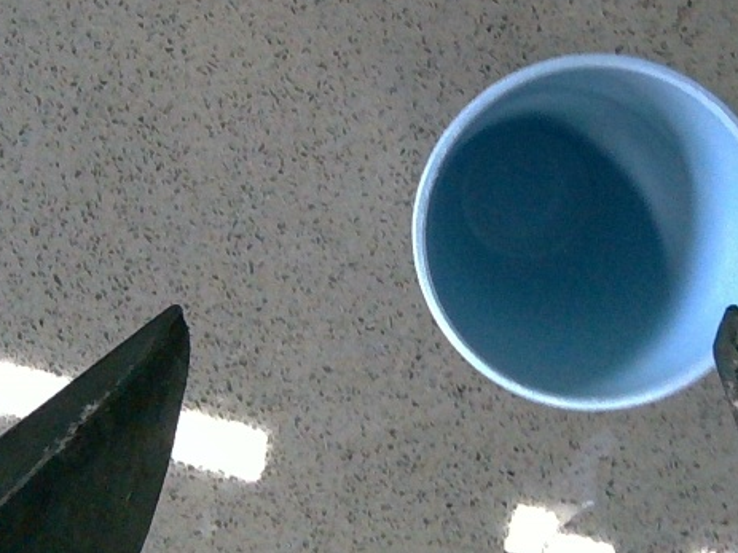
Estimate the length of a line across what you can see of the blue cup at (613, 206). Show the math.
Real span ~ 7.7 cm
Edge pixels: (478, 368), (708, 93)
Span in pixels = sqrt((708 - 478)**2 + (368 - 93)**2) = 359 px
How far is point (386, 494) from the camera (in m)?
0.248
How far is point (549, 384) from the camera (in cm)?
14.6
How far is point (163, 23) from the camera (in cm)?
24.8
